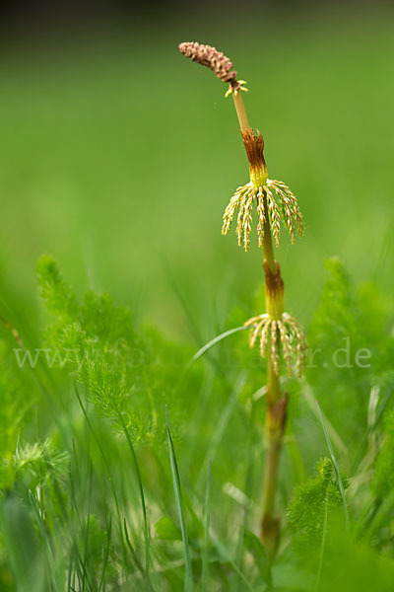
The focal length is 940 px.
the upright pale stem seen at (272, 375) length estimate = 17.6 centimetres.
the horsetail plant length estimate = 17.9 centimetres.
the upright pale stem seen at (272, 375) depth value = 35.1 centimetres.
